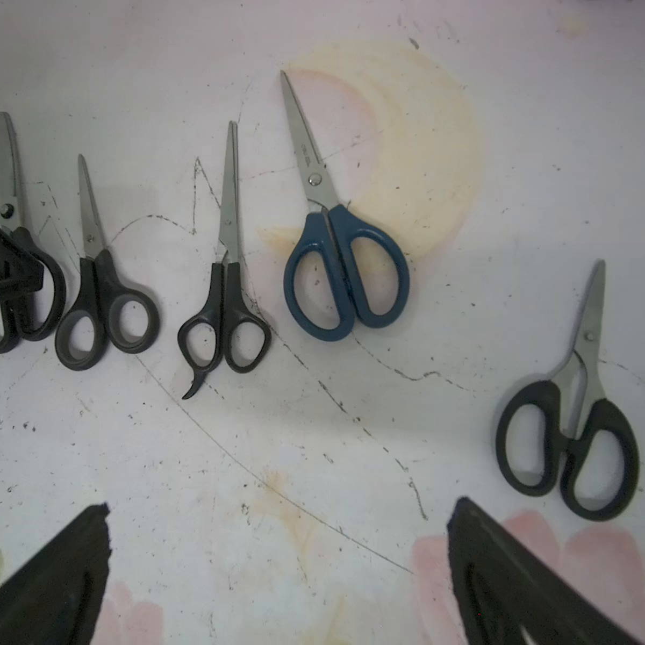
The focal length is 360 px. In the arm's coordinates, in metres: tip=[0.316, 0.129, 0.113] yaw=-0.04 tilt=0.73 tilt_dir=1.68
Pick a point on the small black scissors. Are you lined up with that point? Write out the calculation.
Small black scissors: pixel (102, 299)
Going straight down, the gripper lands at: (300, 472)
Offset right in the image ≈ -0.121 m
Offset up in the image ≈ 0.090 m
Image right, in the arm's axes = (cos(yaw), sin(yaw)) = (cos(-0.04), sin(-0.04)) = (0.999, -0.040)
Image up, in the arm's axes = (-sin(yaw), cos(yaw)) = (0.040, 0.999)
Move = offset right × image right + offset up × image up = -0.121 × (0.999, -0.040) + 0.090 × (0.040, 0.999) = (-0.117, 0.095) m
Target = tip + move = (0.316, 0.129) + (-0.117, 0.095) = (0.199, 0.224) m
Length of the move = √((-0.117)² + 0.095²) = 0.151 m
Lined up (within 0.02 m)? 0.151 ≥ 0.02, so no
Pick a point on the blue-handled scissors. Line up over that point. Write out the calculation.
Blue-handled scissors: pixel (335, 227)
Going straight down, the gripper lands at: (300, 472)
Offset right in the image ≈ 0.021 m
Offset up in the image ≈ 0.123 m
Image right, in the arm's axes = (cos(yaw), sin(yaw)) = (cos(-0.04), sin(-0.04)) = (0.999, -0.040)
Image up, in the arm's axes = (-sin(yaw), cos(yaw)) = (0.040, 0.999)
Move = offset right × image right + offset up × image up = 0.021 × (0.999, -0.040) + 0.123 × (0.040, 0.999) = (0.026, 0.122) m
Target = tip + move = (0.316, 0.129) + (0.026, 0.122) = (0.342, 0.251) m
Length of the move = √(0.026² + 0.122²) = 0.125 m
Lined up to begin with (within 0.02 m)? 0.125 ≥ 0.02, so no
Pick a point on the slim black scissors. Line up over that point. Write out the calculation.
Slim black scissors: pixel (223, 314)
Going straight down, the gripper lands at: (300, 472)
Offset right in the image ≈ -0.044 m
Offset up in the image ≈ 0.079 m
Image right, in the arm's axes = (cos(yaw), sin(yaw)) = (cos(-0.04), sin(-0.04)) = (0.999, -0.040)
Image up, in the arm's axes = (-sin(yaw), cos(yaw)) = (0.040, 0.999)
Move = offset right × image right + offset up × image up = -0.044 × (0.999, -0.040) + 0.079 × (0.040, 0.999) = (-0.041, 0.081) m
Target = tip + move = (0.316, 0.129) + (-0.041, 0.081) = (0.275, 0.210) m
Length of the move = √((-0.041)² + 0.081²) = 0.091 m
Lined up to begin with (within 0.02 m)? 0.091 ≥ 0.02, so no
